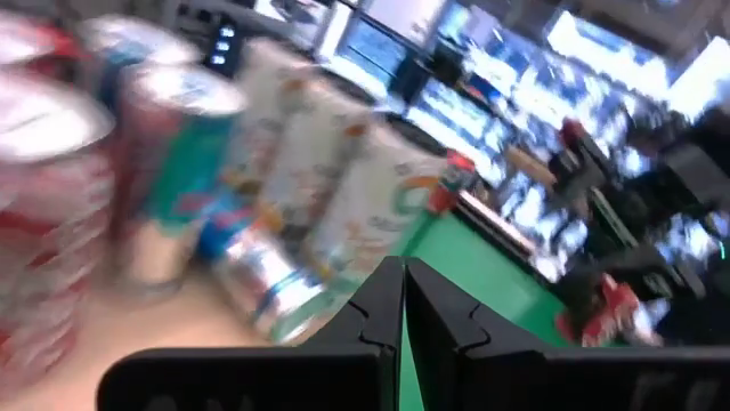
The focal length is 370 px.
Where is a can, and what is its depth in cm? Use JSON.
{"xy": [184, 104], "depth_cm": 17.3}
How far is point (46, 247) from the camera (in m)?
0.139
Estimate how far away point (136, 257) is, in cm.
21.5
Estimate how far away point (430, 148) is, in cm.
23.8
